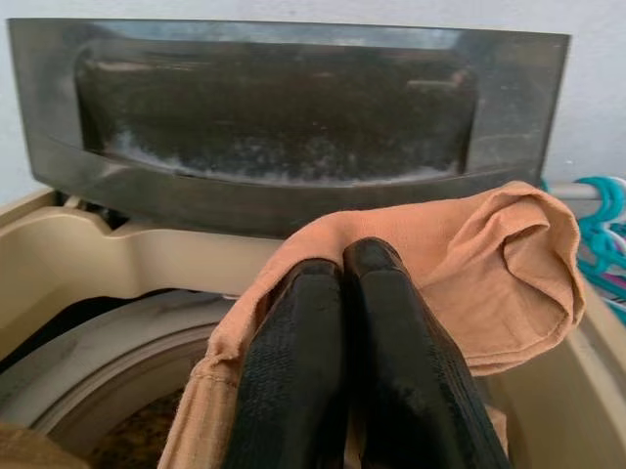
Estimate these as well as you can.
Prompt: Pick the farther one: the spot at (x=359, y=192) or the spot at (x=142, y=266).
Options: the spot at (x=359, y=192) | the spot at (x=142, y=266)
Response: the spot at (x=142, y=266)

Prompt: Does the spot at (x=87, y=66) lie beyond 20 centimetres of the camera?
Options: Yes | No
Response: Yes

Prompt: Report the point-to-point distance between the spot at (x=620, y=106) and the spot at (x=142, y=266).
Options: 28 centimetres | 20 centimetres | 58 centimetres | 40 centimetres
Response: 58 centimetres

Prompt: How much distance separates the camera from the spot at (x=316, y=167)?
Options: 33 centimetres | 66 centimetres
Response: 33 centimetres

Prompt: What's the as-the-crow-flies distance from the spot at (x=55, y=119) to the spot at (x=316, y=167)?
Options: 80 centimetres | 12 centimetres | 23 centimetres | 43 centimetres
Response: 23 centimetres

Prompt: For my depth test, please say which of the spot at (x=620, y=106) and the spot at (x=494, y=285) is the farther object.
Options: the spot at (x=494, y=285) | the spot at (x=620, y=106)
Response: the spot at (x=620, y=106)

